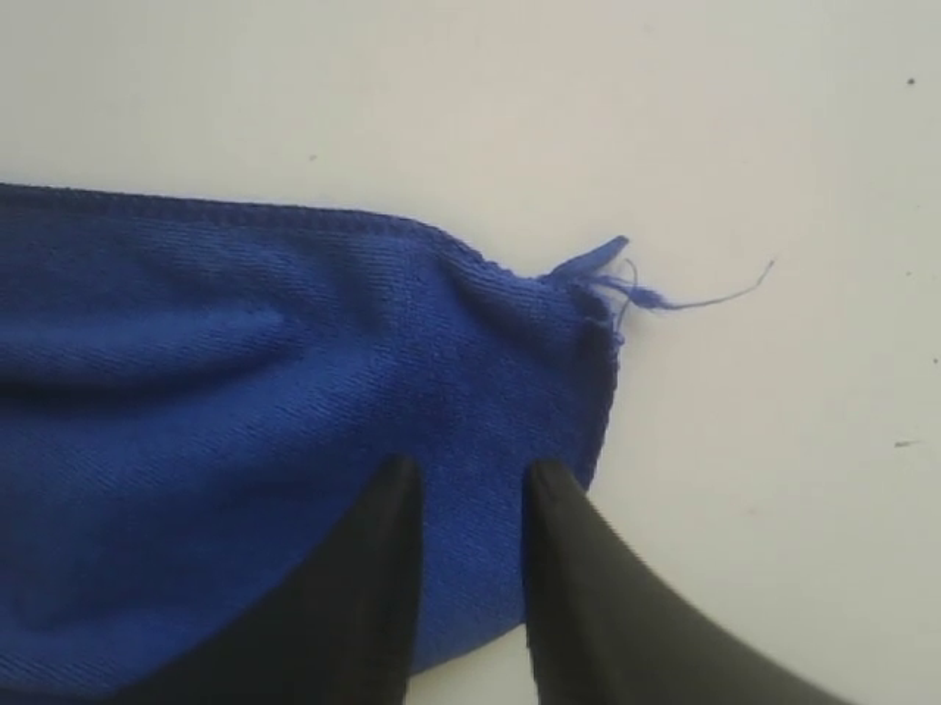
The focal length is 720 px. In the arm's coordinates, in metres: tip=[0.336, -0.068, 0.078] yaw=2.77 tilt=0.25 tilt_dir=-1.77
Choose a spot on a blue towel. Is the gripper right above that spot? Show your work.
Blue towel: at (216, 363)
Going straight down, the gripper lands at: (473, 416)
Error right in the image ~ -0.066 m
Error up in the image ~ 0.012 m
Image right, in the arm's axes = (cos(yaw), sin(yaw)) = (cos(2.77), sin(2.77)) = (-0.932, 0.363)
Image up, in the arm's axes = (-sin(yaw), cos(yaw)) = (-0.363, -0.932)
Move = error right * image right + error up * image up = -0.066 * (-0.932, 0.363) + 0.012 * (-0.363, -0.932) = (0.057, -0.035) m
Goal = tip + move = (0.336, -0.068) + (0.057, -0.035) = (0.393, -0.103) m
Distance to move = sqrt(0.057**2 + (-0.035)**2) = 0.067 m
Lined up (within 0.02 m)? 0.067 >= 0.02, so no
